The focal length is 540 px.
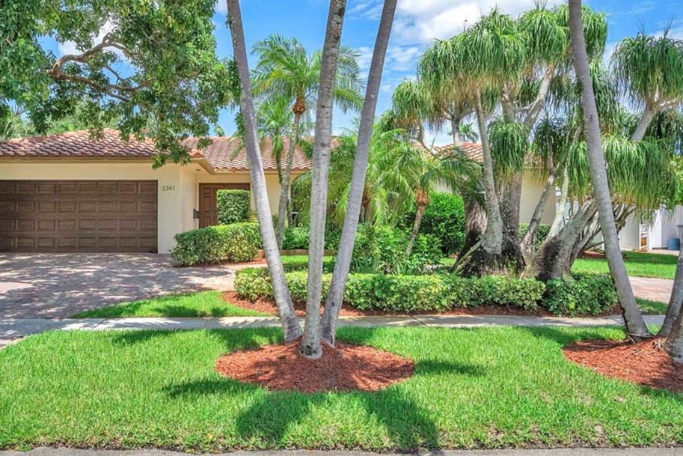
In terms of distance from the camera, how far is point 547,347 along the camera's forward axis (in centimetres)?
713

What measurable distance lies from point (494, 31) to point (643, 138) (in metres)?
3.32

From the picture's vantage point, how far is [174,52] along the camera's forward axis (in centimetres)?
981

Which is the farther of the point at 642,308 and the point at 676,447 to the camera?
the point at 642,308

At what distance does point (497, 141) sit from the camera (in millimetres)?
9749

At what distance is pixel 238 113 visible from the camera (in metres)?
12.5

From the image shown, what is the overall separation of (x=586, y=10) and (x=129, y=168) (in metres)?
13.9

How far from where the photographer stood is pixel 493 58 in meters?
8.76

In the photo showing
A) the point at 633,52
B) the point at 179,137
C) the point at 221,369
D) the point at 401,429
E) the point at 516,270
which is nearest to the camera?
the point at 401,429

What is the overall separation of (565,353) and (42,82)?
772 cm

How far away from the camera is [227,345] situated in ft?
21.5

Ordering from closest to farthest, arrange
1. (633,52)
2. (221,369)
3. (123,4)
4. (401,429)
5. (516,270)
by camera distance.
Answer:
(401,429)
(221,369)
(123,4)
(633,52)
(516,270)

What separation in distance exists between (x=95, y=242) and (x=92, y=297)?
28.0ft

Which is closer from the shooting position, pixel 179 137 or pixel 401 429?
pixel 401 429

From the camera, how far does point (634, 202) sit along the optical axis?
30.0 feet

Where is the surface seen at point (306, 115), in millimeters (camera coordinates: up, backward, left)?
(3122, -14677, 1021)

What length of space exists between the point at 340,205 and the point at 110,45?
246 inches

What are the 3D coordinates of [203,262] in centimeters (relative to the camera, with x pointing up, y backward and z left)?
(-99, -1521, 403)

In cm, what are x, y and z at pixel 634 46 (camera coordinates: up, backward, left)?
(287, -893, -450)

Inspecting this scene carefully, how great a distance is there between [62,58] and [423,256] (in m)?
9.17

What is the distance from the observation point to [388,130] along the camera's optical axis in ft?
39.7

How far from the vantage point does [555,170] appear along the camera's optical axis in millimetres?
10029
